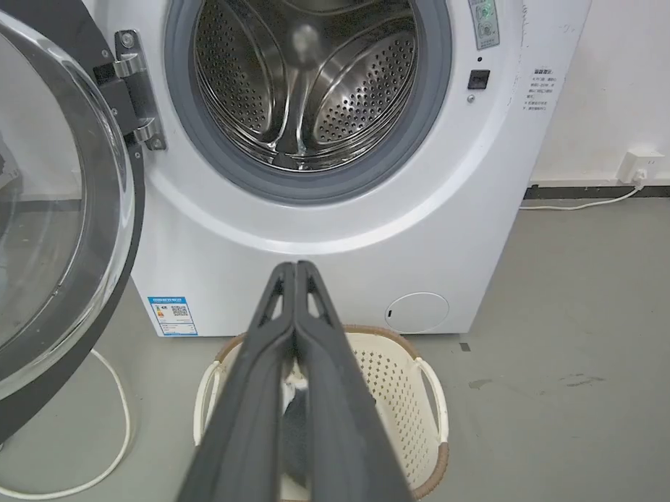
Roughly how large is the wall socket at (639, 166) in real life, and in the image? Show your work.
Physical size ≈ 10.3 cm
Opposite edges: (632, 183), (647, 149)
Size in the image = sqrt((647 - 632)^2 + (183 - 149)^2) = 37 px
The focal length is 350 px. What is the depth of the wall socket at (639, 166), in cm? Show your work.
Distance = focal length * physical size / size in the image = 350 * 10.3 / 37 = 97.4 cm
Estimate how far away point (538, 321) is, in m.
0.732
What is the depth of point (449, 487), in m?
0.502
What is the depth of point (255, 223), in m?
0.547
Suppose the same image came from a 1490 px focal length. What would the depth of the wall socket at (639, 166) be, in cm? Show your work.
Distance = focal length * physical size / size in the image = 1490 * 10.3 / 37 = 414.8 cm
